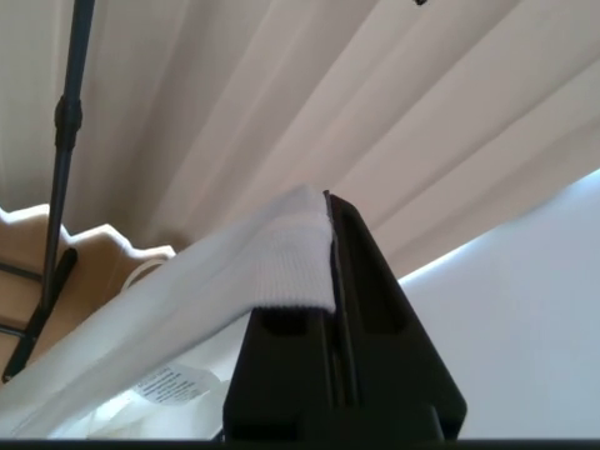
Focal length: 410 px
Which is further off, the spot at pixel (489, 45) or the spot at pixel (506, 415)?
Farther: the spot at pixel (506, 415)
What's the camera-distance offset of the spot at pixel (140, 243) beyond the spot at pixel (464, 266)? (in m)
It's 0.209m deeper.
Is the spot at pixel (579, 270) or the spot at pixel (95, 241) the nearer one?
It looks like the spot at pixel (579, 270) is nearer.
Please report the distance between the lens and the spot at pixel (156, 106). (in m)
Around 0.924m.
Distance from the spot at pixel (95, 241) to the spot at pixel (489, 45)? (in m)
That's roughly 1.235m.
